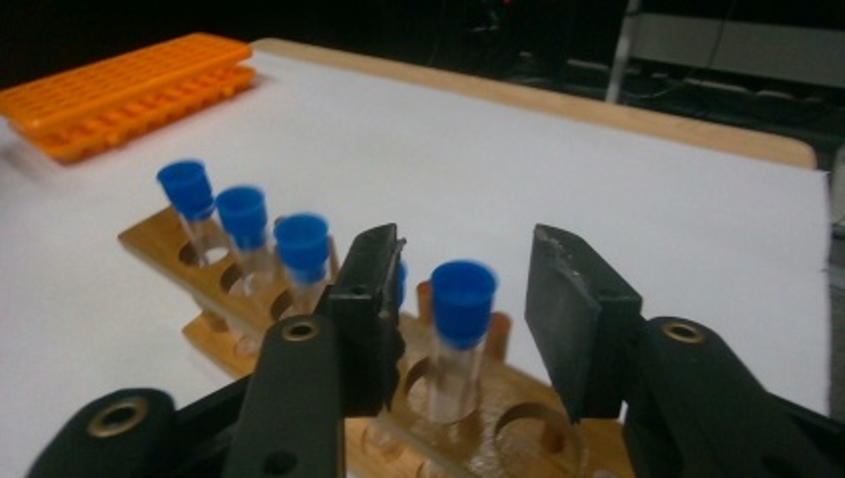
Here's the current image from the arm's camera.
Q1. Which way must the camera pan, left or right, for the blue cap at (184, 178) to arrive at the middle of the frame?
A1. Left.

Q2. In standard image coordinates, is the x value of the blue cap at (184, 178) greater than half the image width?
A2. No.

